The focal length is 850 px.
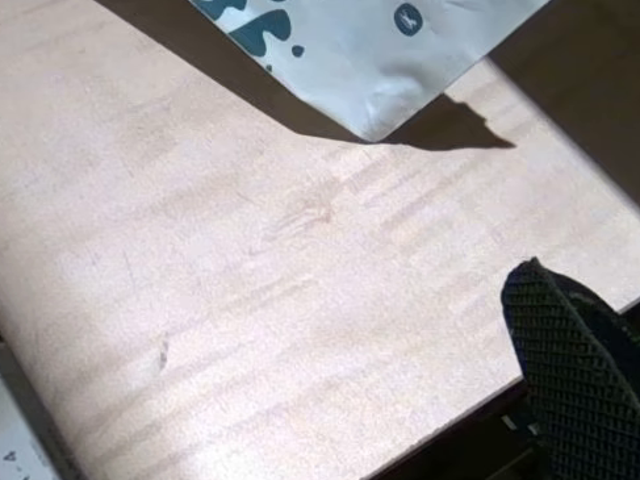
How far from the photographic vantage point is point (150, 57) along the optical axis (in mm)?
338

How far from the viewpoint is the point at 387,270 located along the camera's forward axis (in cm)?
30.5

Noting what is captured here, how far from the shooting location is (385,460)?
10.79 inches

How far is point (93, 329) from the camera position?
0.285 metres

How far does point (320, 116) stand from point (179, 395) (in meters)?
0.122

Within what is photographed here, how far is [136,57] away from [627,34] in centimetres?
18.9

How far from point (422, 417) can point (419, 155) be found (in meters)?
0.099

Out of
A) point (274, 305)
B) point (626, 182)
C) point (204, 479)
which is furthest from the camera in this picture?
point (626, 182)

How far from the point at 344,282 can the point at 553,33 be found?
0.136m

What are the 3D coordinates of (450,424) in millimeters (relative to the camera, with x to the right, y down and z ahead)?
(40, 59, 283)

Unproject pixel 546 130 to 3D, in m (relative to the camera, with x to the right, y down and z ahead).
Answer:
(0.079, -0.039, 0.338)

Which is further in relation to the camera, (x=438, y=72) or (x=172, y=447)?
(x=438, y=72)

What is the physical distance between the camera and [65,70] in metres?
0.331

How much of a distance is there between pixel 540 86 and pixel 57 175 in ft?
0.607

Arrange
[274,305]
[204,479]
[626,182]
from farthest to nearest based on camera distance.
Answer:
[626,182] > [274,305] > [204,479]

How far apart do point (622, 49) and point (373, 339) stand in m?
0.156

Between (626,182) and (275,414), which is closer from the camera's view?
(275,414)

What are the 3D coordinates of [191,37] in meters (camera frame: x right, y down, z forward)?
(-0.053, -0.082, 0.344)

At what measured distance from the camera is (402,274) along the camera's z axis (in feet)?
1.001

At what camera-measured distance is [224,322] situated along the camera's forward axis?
29.0 centimetres

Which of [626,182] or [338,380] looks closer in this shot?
[338,380]

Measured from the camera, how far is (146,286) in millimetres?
293

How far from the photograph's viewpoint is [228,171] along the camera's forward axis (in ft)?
1.040
